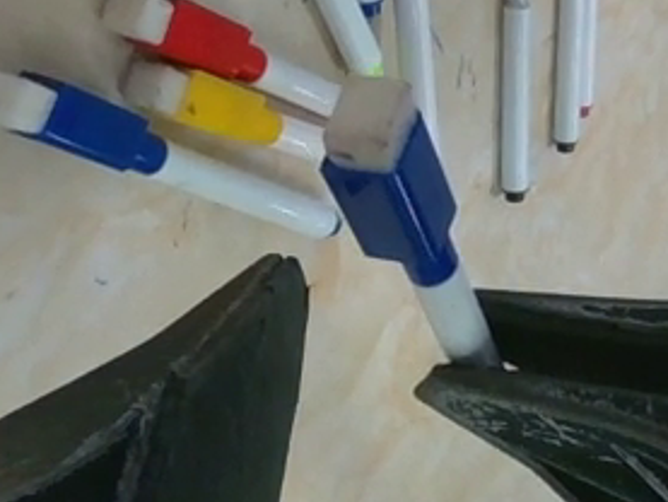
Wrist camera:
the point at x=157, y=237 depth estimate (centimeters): 24.9
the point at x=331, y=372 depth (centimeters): 31.9
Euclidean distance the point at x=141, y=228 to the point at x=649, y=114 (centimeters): 28.7
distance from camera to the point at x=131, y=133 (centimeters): 21.6
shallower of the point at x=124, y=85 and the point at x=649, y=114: point at x=124, y=85
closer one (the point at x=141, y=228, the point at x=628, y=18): point at x=141, y=228
